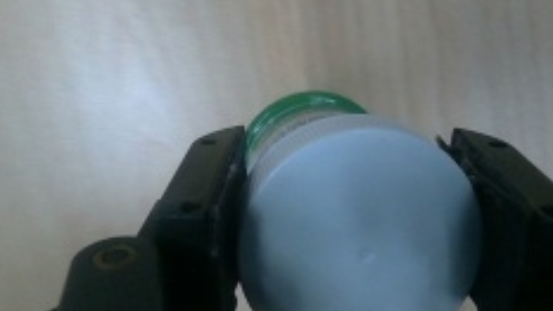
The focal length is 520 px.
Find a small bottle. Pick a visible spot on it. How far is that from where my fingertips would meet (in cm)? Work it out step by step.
Where the fingertips would meet: at (336, 177), depth ≈ 11.2 cm
Small bottle: at (361, 243), depth ≈ 8.2 cm
Ahead = object depth - fingertip depth = 8.2 - 11.2 = -3.0 cm
Right of the fingertips ≈ 0.2 cm
Down from the fingertips ≈ 0.9 cm
Distance = √(ahead² + right² + down²) = √((-3.0)² + 0.2² + 0.9²) = 3.1 cm
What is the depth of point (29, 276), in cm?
20.8
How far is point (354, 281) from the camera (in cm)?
8.3
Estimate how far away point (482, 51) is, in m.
0.20
